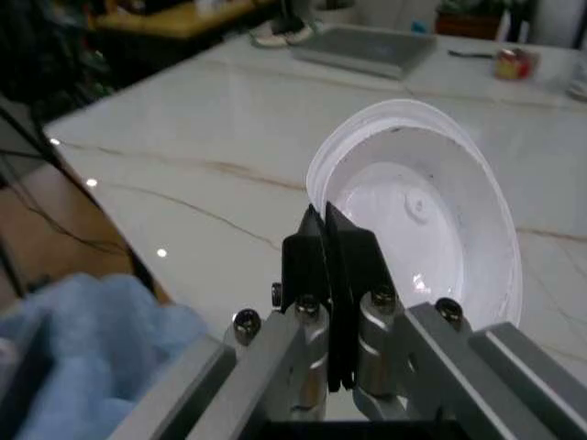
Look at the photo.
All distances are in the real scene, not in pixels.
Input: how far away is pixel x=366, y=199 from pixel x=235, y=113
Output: ~50.5 cm
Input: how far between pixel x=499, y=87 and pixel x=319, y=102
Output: 34.9 cm
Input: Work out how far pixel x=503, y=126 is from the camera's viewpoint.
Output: It's roughly 47.7 cm from the lens.
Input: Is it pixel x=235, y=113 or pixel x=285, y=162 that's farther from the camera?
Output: Pixel x=235, y=113 is farther.
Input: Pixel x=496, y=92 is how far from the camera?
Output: 55.5 cm, roughly.
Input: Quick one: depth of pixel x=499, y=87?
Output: I'd estimate 56.7 cm.
